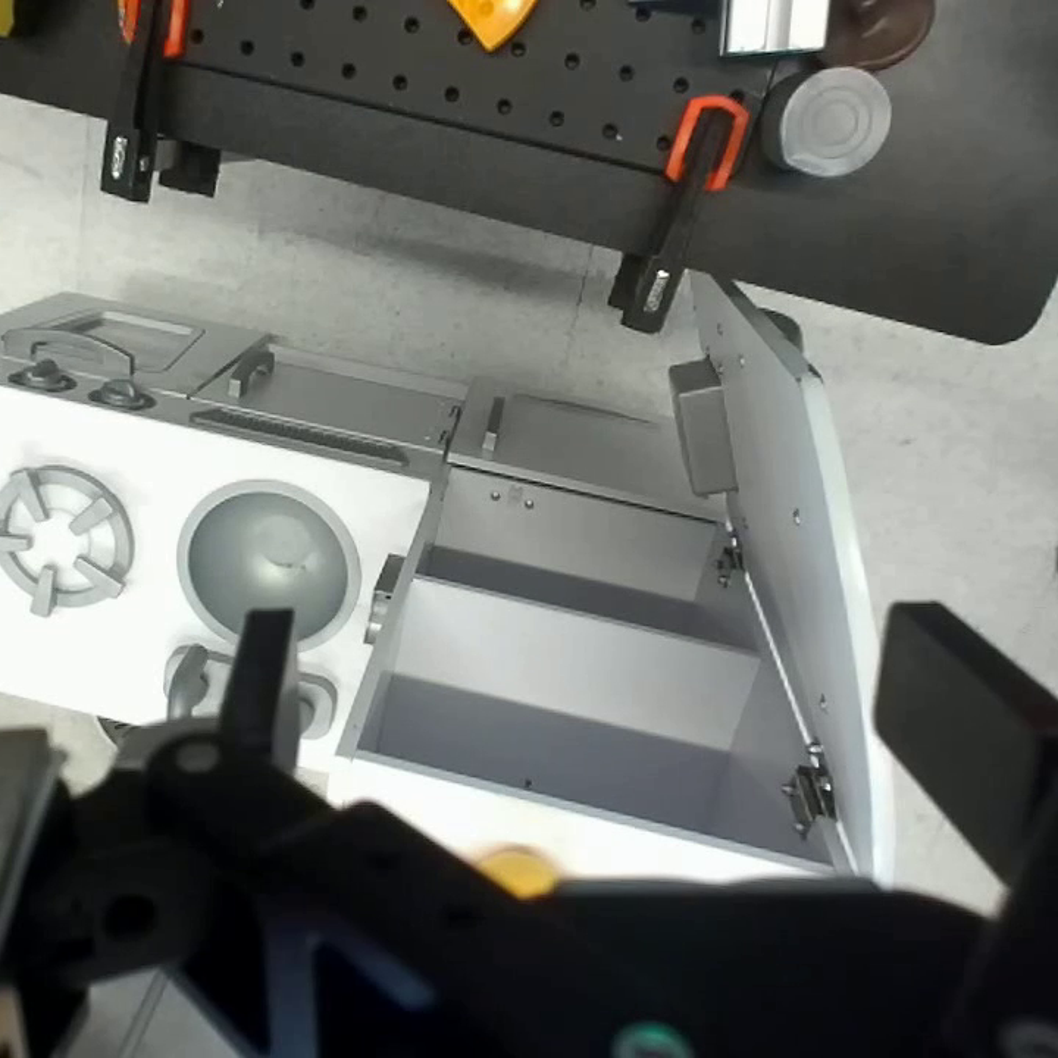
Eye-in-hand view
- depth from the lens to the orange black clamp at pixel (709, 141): 49 cm
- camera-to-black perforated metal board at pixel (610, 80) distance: 50 cm
